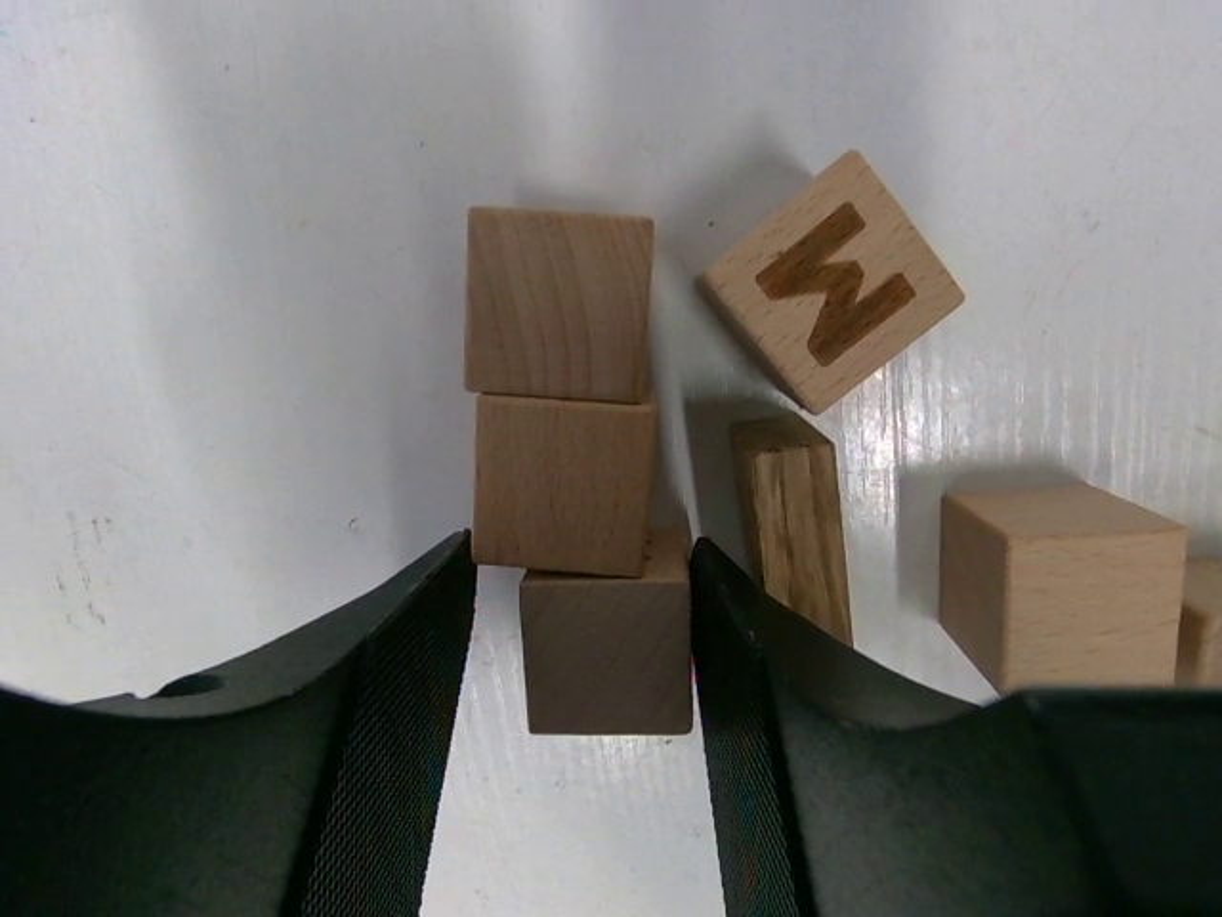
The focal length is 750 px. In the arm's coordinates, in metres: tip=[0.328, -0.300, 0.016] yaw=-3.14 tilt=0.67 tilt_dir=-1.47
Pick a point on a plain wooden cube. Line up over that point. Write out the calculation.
Plain wooden cube: at (1062, 577)
Going straight down, the gripper lands at: (578, 552)
Error right in the image ≈ 0.083 m
Error up in the image ≈ 0.005 m (measured in the arm's xy plane; from this camera angle, the point appears below the landing spot)
Image right, in the arm's axes = (cos(yaw), sin(yaw)) = (cos(-3.14), sin(-3.14)) = (-1.000, -0.002)
Image up, in the arm's axes = (-sin(yaw), cos(yaw)) = (0.002, -1.000)
Move = error right × image right + error up × image up = 0.083 × (-1.000, -0.002) + 0.005 × (0.002, -1.000) = (-0.083, -0.005) m
New position = tip + move = (0.328, -0.300) + (-0.083, -0.005) = (0.245, -0.305) m
Length of the move = √((-0.083)² + (-0.005)²) = 0.083 m
Already lined up (within 0.02 m)? 0.083 ≥ 0.02, so no
